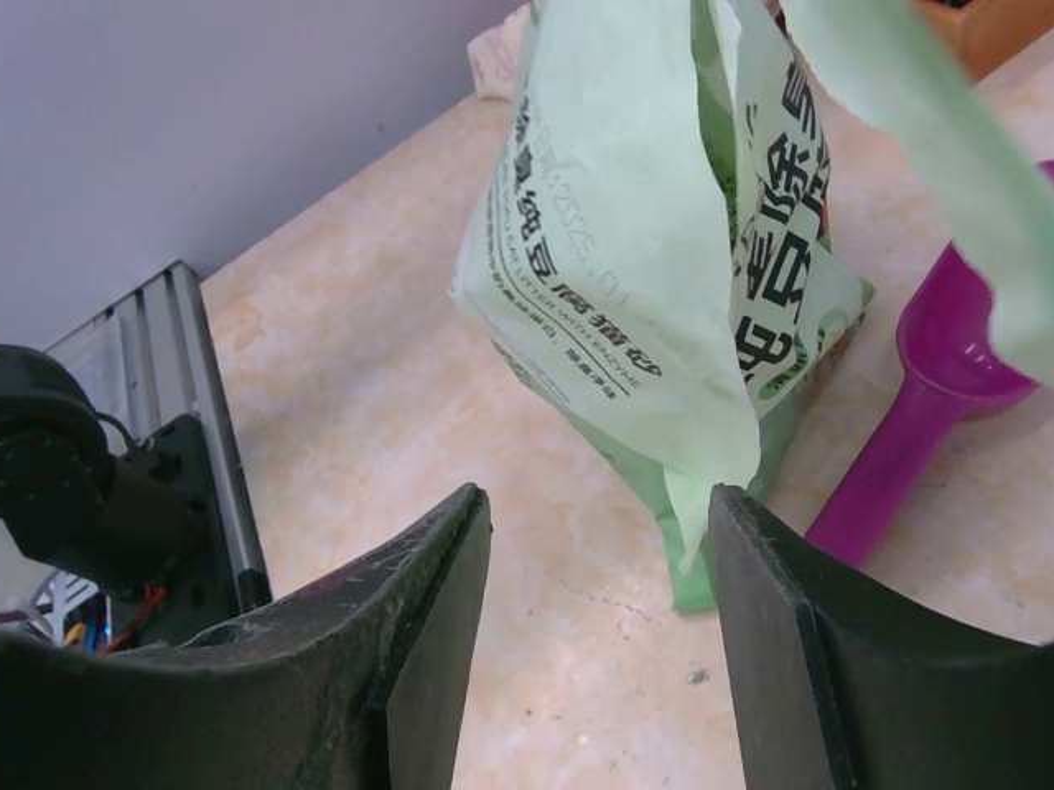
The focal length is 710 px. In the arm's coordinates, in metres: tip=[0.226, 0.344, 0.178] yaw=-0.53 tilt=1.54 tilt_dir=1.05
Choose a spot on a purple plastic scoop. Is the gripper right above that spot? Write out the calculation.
Purple plastic scoop: at (959, 385)
Where the gripper would land: (745, 705)
Gap right in the image ≈ 0.103 m
Gap up in the image ≈ 0.100 m
Image right, in the arm's axes = (cos(yaw), sin(yaw)) = (cos(-0.53), sin(-0.53)) = (0.863, -0.506)
Image up, in the arm's axes = (-sin(yaw), cos(yaw)) = (0.506, 0.863)
Move = gap right * image right + gap up * image up = 0.103 * (0.863, -0.506) + 0.100 * (0.506, 0.863) = (0.139, 0.034) m
Goal = tip + move = (0.226, 0.344) + (0.139, 0.034) = (0.365, 0.378) m
Length of the move = sqrt(0.139^2 + 0.034^2) = 0.143 m
Lined up (within 0.02 m)? 0.143 >= 0.02, so no
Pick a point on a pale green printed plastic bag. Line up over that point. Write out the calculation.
Pale green printed plastic bag: at (654, 283)
Where the gripper would land: (745, 705)
Gap right in the image ≈ 0.016 m, after correcting for the viewing angle (in raw pixels, the point is left of the landing spot)
Gap up in the image ≈ 0.045 m
Image right, in the arm's axes = (cos(yaw), sin(yaw)) = (cos(-0.53), sin(-0.53)) = (0.863, -0.506)
Image up, in the arm's axes = (-sin(yaw), cos(yaw)) = (0.506, 0.863)
Move = gap right * image right + gap up * image up = 0.016 * (0.863, -0.506) + 0.045 * (0.506, 0.863) = (0.037, 0.031) m
Goal = tip + move = (0.226, 0.344) + (0.037, 0.031) = (0.263, 0.375) m
Length of the move = sqrt(0.037^2 + 0.031^2) = 0.048 m
Lined up already (within 0.02 m)? 0.048 >= 0.02, so no
